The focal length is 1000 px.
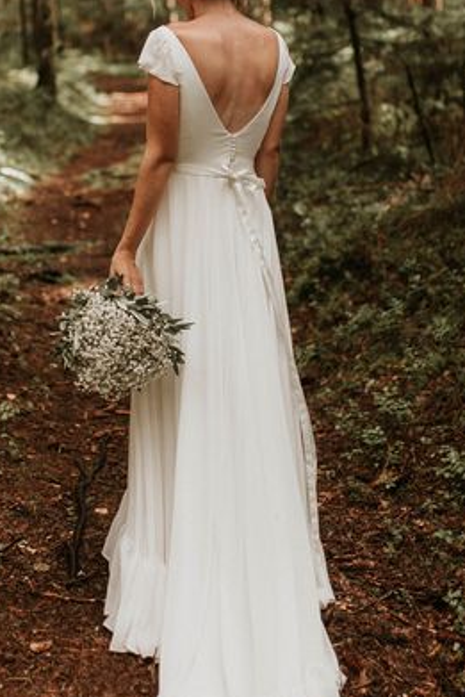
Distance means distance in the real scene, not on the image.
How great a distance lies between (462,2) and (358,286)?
17.0ft

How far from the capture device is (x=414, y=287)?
807 centimetres

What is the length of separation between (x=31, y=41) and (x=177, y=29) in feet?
91.6

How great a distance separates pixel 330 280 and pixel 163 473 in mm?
4766

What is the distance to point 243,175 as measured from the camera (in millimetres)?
4395

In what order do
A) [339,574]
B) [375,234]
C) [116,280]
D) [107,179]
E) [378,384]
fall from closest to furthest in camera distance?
[116,280]
[339,574]
[378,384]
[375,234]
[107,179]

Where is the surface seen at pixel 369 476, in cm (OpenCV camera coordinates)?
(85, 79, 631)

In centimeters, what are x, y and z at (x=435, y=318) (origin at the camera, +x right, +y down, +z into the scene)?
(153, -23, 754)

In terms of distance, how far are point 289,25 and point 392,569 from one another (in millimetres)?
9908

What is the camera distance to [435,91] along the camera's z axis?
493 inches

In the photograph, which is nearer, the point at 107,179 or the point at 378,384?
the point at 378,384

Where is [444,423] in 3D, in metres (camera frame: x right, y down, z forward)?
(1.35, 0.47, 6.46)

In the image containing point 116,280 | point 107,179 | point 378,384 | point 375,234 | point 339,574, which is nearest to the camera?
point 116,280

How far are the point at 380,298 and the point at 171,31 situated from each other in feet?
15.4

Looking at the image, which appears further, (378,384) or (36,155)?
(36,155)

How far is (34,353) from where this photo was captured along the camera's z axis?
7956 mm

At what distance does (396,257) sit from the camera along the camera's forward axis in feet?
28.8

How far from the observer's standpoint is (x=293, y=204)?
38.4 feet

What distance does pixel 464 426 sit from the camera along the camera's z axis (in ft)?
20.6

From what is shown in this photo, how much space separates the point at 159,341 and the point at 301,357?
3.90 meters

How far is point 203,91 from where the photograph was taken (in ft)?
13.3

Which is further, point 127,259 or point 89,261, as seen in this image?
point 89,261

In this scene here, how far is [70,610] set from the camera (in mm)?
4824
